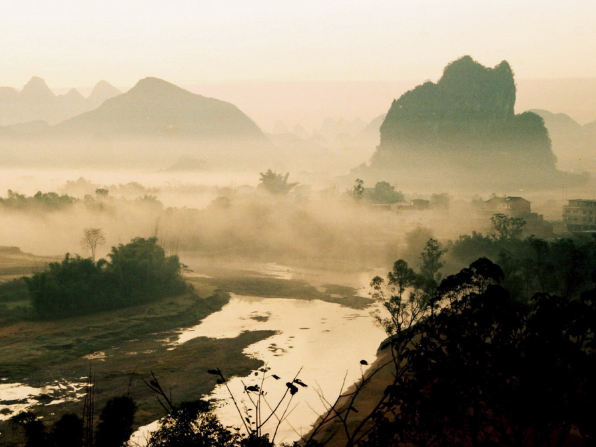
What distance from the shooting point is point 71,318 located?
221ft

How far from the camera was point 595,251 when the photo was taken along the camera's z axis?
51490mm

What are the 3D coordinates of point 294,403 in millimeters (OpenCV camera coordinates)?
(-265, 14196, 46968)

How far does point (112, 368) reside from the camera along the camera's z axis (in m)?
52.0

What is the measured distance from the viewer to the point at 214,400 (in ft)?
146

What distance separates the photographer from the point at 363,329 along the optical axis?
222 feet

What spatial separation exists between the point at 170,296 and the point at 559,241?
156 feet

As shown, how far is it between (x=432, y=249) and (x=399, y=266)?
12893mm

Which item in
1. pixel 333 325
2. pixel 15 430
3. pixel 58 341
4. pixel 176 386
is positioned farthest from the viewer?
pixel 333 325

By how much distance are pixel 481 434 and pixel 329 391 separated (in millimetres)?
23682

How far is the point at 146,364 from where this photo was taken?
53.5 m

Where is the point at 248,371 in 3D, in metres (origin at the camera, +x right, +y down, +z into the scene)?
(-4.34, 13.02, 52.32)

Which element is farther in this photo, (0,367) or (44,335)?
(44,335)

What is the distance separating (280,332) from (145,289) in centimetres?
2119

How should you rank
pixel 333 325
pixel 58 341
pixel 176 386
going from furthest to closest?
1. pixel 333 325
2. pixel 58 341
3. pixel 176 386

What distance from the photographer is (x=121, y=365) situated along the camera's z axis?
53267 millimetres

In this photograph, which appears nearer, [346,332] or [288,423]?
[288,423]

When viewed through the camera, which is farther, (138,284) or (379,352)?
(138,284)

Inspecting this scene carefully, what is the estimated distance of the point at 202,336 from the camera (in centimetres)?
6456

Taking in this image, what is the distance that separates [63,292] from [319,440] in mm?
42343

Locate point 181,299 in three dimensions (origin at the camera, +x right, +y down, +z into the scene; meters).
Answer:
(-15.18, 9.89, 77.31)

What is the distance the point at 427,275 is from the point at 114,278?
39.2 m

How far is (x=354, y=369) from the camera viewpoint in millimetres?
54226
